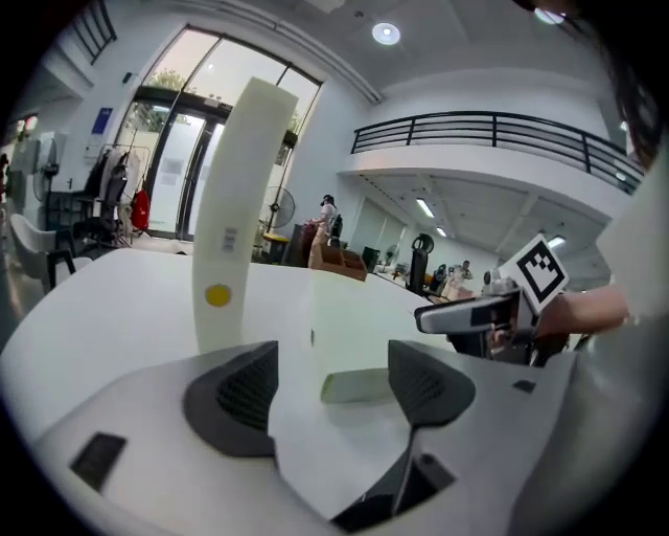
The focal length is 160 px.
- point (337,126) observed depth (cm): 298.7
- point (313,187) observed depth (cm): 328.1
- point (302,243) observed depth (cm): 287.3
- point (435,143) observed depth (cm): 202.7
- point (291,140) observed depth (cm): 277.9
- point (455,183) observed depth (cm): 237.4
